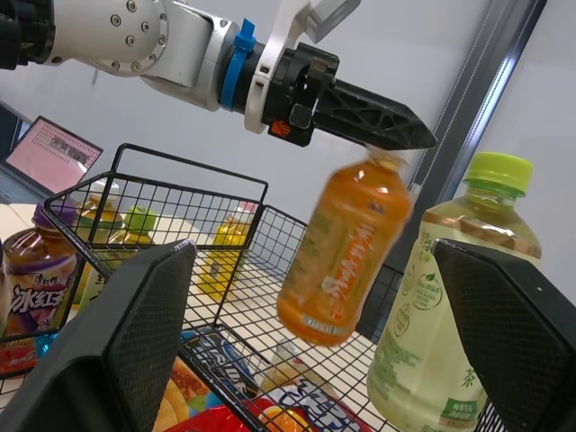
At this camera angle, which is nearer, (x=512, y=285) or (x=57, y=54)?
(x=512, y=285)

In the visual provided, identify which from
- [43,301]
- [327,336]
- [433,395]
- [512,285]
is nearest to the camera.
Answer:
[512,285]

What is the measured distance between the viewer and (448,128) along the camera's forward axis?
2.389ft

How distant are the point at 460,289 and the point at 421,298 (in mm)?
100

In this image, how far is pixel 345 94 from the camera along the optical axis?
0.658 ft

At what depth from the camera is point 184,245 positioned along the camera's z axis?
0.09 m

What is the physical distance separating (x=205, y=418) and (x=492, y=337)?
8.76 inches

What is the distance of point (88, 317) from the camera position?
6.1 cm

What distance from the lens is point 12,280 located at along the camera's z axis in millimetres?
278

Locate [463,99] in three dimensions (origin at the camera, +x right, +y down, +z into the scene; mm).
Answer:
(356, -247, 721)

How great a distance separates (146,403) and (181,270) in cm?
3.1

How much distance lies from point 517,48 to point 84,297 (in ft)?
2.83

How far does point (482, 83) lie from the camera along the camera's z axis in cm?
70.9

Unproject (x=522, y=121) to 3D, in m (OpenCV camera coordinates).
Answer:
(0.457, -0.191, 0.686)

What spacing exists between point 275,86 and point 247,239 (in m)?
0.22

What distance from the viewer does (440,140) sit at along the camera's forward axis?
73.1 cm

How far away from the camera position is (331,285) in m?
0.22

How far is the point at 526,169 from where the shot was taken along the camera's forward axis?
177 millimetres

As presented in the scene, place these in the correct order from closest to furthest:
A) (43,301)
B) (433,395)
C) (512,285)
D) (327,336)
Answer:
(512,285), (433,395), (327,336), (43,301)

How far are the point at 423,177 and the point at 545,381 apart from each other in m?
0.72

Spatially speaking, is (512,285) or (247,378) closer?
(512,285)

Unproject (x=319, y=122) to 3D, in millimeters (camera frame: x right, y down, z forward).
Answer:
(17, -59, 215)

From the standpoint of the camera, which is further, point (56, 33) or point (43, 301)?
point (43, 301)
